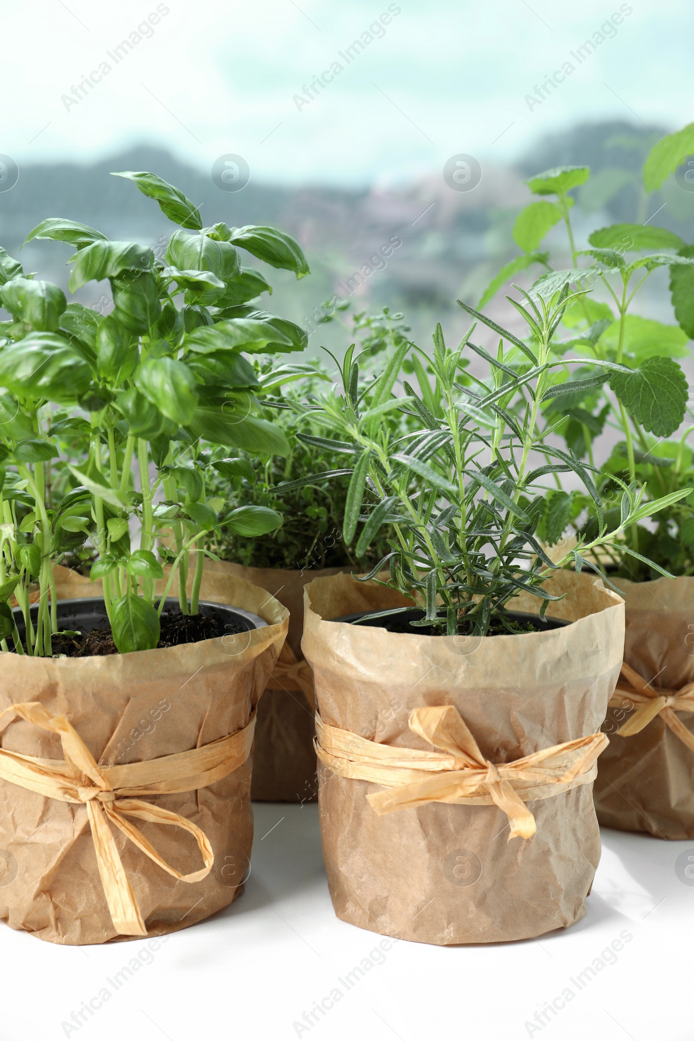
Between the raffia ribbon tie near x=457, y=767 and the black plastic pot near x=98, y=615, the one more in the foreground is the raffia ribbon tie.
To fit around the potted herb plant near x=463, y=659, the fingers should spread 0.125 meters.
The estimated depth of the kraft paper wrapping near x=505, y=725 from the camera is 0.451 meters.
Along its longest axis, the potted herb plant near x=463, y=659 measures 0.251 meters.
The real-world length of the black plastic pot near x=98, y=615 comes to approximately 0.116 meters.
